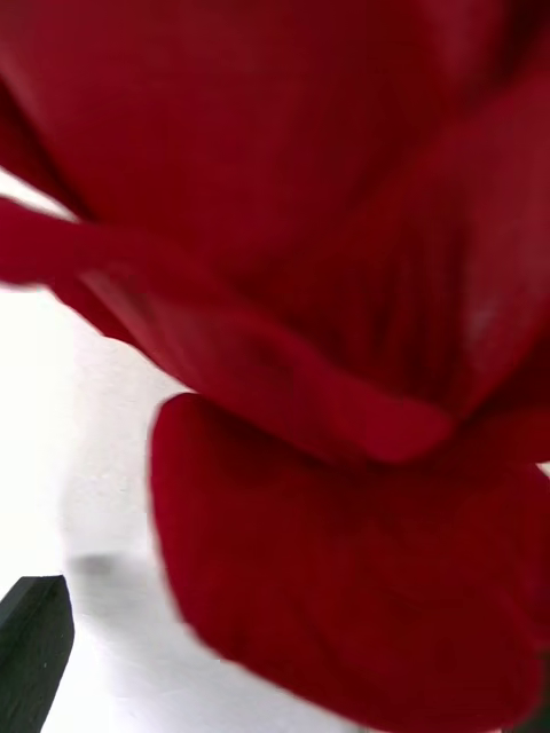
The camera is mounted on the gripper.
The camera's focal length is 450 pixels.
the surface at [134, 598] camera range: 113mm.
nearer the camera, the surface at [217, 712] or the surface at [112, 351]: The surface at [112, 351].
distance camera to the surface at [112, 631]: 116mm.
the surface at [183, 657] observed depth: 118mm.
depth reading for the surface at [173, 712]: 123mm.
